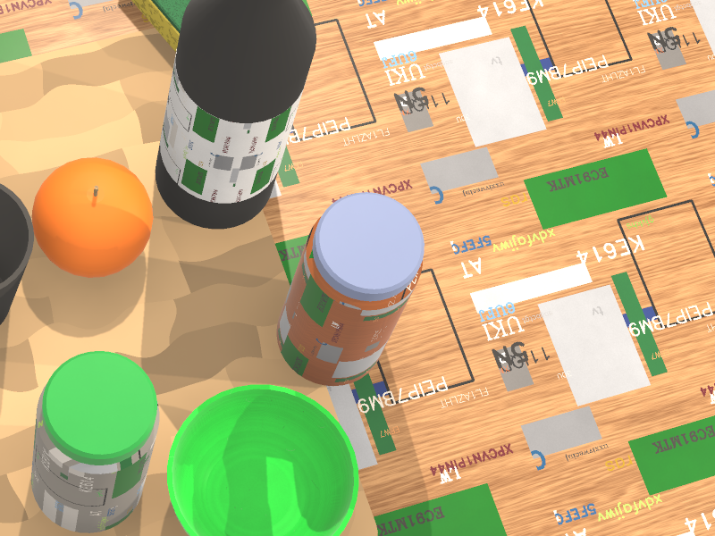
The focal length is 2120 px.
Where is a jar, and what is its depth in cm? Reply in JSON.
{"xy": [93, 441], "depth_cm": 112.3}
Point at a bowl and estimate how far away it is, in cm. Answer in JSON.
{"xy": [262, 466], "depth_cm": 127.9}
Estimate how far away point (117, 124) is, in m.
1.36
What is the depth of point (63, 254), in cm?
126.6
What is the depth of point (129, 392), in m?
1.14
